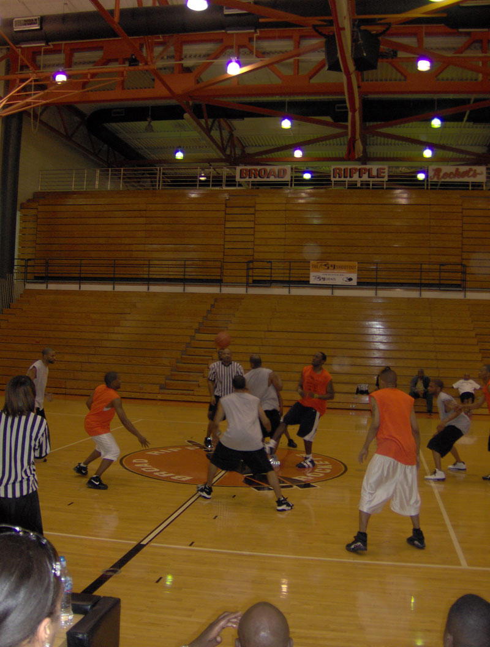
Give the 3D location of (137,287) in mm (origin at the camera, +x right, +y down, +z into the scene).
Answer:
(-4030, -1343, 20688)

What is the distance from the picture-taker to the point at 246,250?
2095 cm

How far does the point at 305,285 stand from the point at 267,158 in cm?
862

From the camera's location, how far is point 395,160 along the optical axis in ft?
81.5

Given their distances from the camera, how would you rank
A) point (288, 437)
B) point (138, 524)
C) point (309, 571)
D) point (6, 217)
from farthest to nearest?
1. point (6, 217)
2. point (288, 437)
3. point (138, 524)
4. point (309, 571)

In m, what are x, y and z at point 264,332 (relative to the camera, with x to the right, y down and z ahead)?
(0.61, 0.30, 17.31)

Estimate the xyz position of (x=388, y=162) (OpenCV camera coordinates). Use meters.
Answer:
(6.79, -7.63, 26.19)

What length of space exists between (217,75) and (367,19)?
350 inches

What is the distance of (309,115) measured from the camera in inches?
834

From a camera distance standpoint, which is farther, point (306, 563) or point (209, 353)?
point (209, 353)

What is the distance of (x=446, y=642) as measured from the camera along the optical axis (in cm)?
155

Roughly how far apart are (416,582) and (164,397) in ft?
39.1

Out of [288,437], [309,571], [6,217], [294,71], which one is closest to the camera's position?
[309,571]

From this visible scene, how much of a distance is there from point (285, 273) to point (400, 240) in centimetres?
436

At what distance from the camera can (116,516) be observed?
18.5 ft

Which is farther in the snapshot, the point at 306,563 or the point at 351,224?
the point at 351,224

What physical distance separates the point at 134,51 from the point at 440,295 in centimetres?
1214

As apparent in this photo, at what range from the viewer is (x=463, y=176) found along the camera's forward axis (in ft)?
67.4

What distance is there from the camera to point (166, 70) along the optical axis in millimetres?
19500

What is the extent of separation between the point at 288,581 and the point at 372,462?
4.32ft

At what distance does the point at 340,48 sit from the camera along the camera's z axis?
1159cm

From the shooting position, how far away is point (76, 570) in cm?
423
